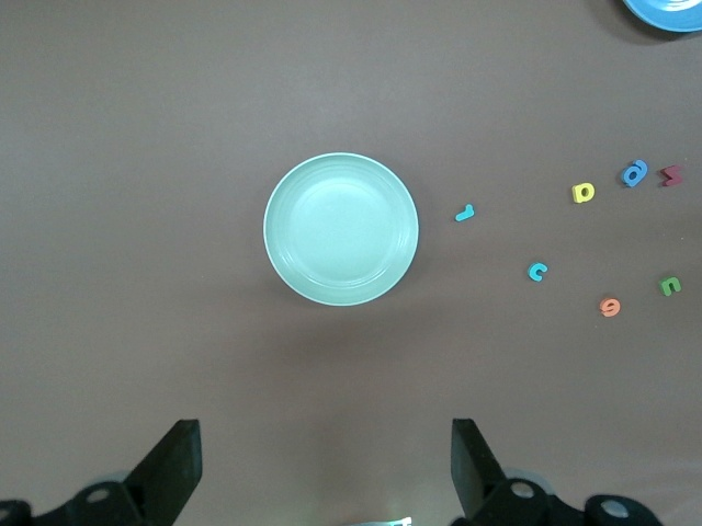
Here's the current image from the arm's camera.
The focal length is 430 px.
[request] Measure how far the green plate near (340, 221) is from the gripper's fingertips. Use centimetres. Number only.
[reply] 41.3
